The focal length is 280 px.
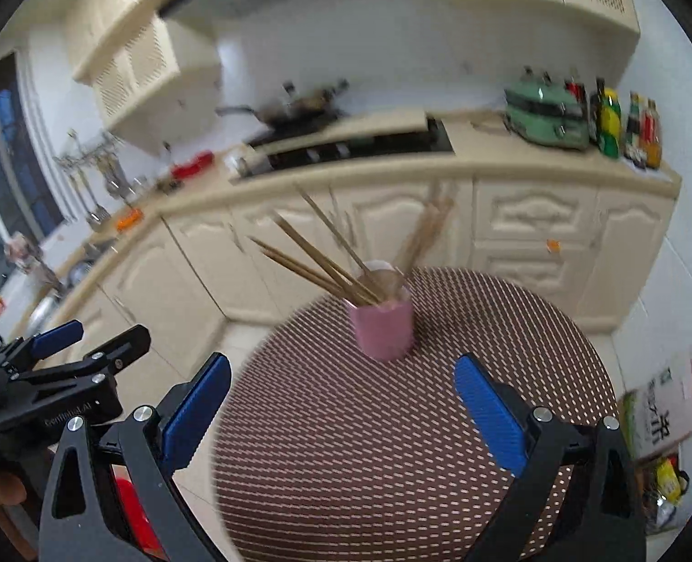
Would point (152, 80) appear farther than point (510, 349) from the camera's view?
Yes

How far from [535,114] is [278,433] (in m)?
0.97

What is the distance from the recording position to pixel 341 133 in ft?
2.50

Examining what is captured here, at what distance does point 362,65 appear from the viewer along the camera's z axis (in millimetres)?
919

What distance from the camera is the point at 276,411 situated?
0.34m

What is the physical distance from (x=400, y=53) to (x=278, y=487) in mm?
1333

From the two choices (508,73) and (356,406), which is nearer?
(356,406)

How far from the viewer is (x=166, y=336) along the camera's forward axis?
1053 millimetres

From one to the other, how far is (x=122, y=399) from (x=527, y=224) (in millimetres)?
1552

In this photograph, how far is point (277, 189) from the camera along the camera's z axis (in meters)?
0.80

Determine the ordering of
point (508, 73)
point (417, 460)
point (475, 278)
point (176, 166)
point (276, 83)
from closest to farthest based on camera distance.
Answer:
point (417, 460)
point (475, 278)
point (508, 73)
point (276, 83)
point (176, 166)

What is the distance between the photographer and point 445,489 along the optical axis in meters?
0.23

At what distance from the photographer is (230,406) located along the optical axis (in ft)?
1.19

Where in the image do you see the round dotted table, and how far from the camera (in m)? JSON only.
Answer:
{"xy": [389, 458], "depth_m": 0.269}

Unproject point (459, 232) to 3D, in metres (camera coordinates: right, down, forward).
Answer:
(0.327, -0.139, 0.758)

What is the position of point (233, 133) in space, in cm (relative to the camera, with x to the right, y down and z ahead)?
(-59.7, -78.4, 126.0)

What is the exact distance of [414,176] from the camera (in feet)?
2.21

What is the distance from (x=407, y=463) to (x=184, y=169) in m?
1.59
